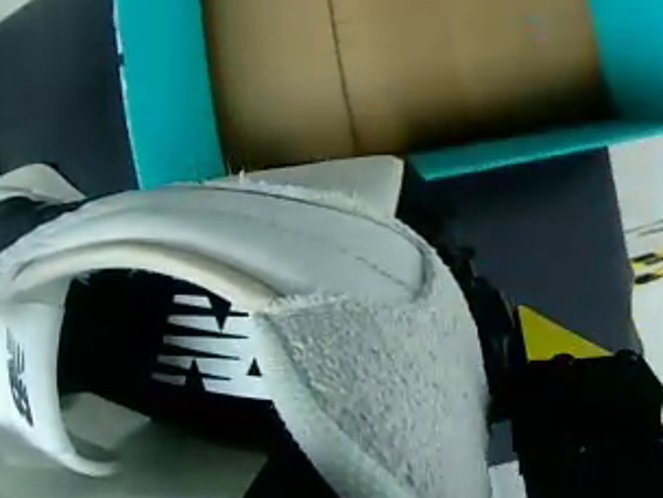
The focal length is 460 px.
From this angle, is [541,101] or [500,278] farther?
[500,278]

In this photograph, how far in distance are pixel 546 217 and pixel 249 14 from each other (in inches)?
14.29

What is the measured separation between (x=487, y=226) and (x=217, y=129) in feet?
0.947

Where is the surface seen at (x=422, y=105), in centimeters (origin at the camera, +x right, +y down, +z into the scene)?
(8.2, -13.2, 40.8)

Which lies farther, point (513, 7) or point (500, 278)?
point (500, 278)

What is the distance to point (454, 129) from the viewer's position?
1.336ft

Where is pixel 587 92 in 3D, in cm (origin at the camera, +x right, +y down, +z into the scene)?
(23.9, -14.5, 36.8)

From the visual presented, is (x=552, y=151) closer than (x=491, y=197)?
Yes

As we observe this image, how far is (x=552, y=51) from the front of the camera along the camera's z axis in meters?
0.365

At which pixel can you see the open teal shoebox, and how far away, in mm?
(175, 49), 376 mm

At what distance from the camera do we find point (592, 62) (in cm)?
35.8

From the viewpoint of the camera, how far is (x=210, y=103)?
1.440ft

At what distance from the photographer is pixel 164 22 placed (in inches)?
13.98

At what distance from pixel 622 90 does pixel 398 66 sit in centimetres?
21.0

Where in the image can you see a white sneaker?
[197,330]

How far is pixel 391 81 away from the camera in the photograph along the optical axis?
16.07 inches

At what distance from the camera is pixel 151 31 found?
0.337 meters

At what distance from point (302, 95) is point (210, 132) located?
0.325 feet

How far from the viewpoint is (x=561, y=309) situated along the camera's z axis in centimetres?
44.9
